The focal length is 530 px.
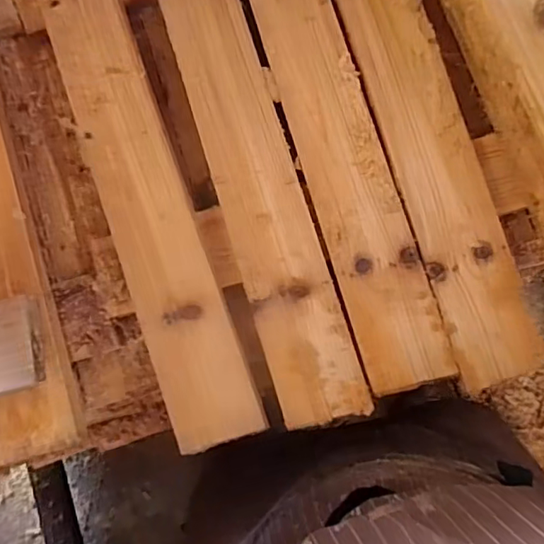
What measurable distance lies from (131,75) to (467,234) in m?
0.329

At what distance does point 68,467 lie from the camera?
4.189 feet

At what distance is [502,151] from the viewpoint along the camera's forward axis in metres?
0.458

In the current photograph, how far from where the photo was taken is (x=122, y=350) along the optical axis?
1.624 ft

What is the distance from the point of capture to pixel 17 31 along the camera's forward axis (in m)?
0.529

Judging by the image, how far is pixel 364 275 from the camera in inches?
17.29

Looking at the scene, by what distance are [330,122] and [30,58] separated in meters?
0.313

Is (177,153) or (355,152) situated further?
(177,153)

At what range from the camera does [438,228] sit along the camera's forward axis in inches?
17.35

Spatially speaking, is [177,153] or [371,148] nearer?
[371,148]

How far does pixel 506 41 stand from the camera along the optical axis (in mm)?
394

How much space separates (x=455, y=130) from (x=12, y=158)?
0.398 meters

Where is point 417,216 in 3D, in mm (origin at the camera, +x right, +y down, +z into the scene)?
(124, -48, 444)

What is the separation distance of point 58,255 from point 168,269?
0.122 meters

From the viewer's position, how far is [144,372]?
491 mm

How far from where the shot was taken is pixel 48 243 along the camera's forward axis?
1.673 ft

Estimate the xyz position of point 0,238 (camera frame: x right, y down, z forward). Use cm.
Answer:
(-23.6, -3.1, 47.8)

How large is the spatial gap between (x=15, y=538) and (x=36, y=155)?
3.519 feet

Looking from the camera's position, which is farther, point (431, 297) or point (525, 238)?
point (525, 238)

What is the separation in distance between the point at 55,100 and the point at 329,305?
339 mm

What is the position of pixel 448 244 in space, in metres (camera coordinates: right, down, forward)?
(0.148, -0.024, 0.438)
